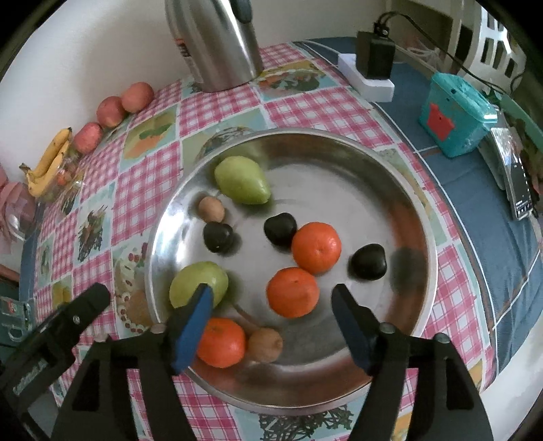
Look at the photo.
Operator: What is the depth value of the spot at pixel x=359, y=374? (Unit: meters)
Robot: 0.109
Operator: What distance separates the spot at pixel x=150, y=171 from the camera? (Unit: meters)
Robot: 0.233
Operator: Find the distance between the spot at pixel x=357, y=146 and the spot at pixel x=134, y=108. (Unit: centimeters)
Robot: 41.7
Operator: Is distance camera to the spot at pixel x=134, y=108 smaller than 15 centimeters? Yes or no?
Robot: No
